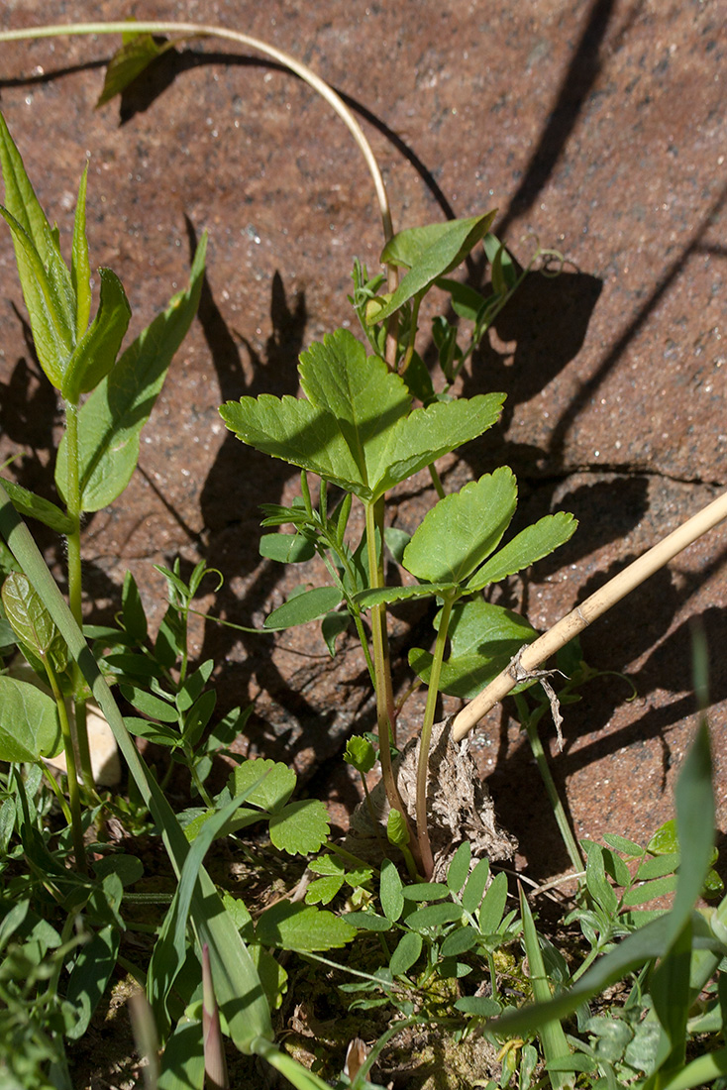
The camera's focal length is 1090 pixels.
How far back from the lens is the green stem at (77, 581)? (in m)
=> ~0.324 m.
